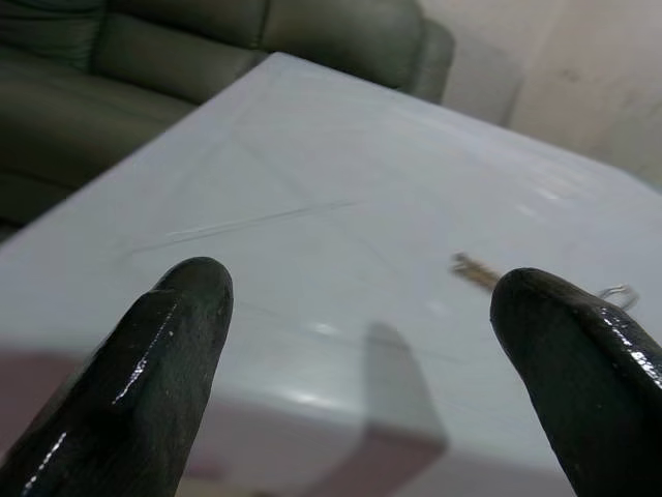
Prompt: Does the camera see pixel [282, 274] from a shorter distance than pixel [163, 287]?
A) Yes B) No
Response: B) No

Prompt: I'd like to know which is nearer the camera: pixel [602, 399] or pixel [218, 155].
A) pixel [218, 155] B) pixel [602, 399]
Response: B) pixel [602, 399]

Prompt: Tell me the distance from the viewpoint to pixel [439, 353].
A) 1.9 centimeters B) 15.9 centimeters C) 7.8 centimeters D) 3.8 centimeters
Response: B) 15.9 centimeters

